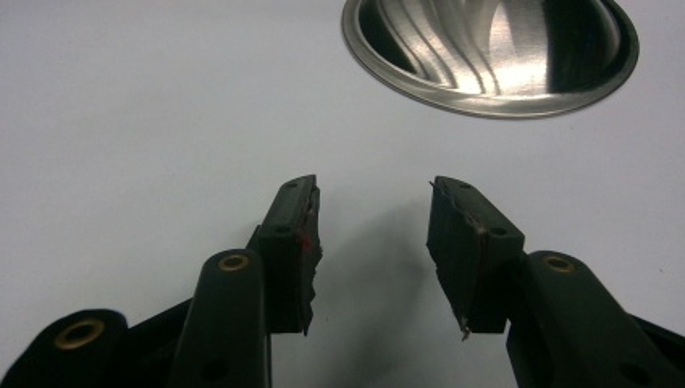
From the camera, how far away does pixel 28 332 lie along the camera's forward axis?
0.11 m

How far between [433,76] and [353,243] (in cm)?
8.9

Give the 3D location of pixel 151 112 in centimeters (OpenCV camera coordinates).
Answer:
(-8.7, -3.7, 15.8)

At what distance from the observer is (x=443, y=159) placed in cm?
13.8

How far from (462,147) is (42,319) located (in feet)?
0.51

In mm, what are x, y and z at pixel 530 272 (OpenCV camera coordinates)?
(34, 14, 63)

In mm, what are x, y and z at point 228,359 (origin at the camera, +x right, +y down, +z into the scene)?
(-15, 22, 47)

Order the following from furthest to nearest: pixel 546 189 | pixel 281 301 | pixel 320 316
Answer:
pixel 546 189 → pixel 320 316 → pixel 281 301

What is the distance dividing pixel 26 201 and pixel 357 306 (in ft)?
0.43

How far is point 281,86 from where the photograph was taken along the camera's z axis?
0.17 m

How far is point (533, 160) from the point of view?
5.36 inches

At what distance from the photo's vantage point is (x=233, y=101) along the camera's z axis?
6.30 inches

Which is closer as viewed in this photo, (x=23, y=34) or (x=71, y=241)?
(x=71, y=241)

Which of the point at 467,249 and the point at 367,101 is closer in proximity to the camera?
the point at 467,249

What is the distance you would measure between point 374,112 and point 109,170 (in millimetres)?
112

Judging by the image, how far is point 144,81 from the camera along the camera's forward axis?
0.557 feet

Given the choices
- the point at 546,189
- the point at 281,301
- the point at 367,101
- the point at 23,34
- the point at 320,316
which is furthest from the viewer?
the point at 23,34

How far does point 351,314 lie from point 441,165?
0.07 m

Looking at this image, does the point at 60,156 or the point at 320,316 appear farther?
the point at 60,156

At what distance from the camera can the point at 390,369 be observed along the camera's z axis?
0.321 feet

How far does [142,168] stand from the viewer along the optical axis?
140mm

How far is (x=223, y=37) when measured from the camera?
0.19 meters

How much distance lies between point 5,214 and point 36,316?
0.157 feet
